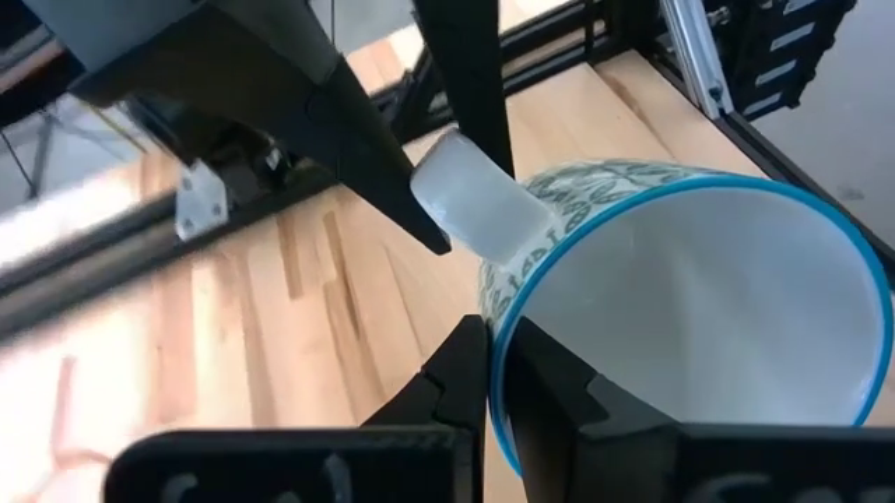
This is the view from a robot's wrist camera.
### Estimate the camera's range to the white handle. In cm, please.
Depth: 10.1 cm.

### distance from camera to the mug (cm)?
Around 13.4 cm.

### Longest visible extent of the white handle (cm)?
close to 3.1 cm

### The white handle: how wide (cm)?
About 1.8 cm, judging by the image.

